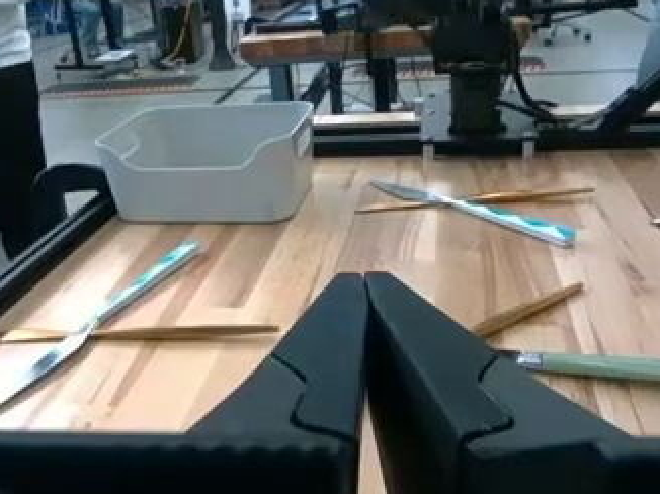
[request] For alignment with the pale green utensil handle near (614, 367), would you move the gripper left or right?
[reply] right
[request] vertical distance from gripper axis to the pale green utensil handle near (614, 367) (tool frame) (m)? Number only. Positive means down.
[reply] 0.158
[request] Going 0.4 m along the direction the fingers point: short of the pale green utensil handle near (614, 367) still? Write 1 for yes and 0 for no.
[reply] 0
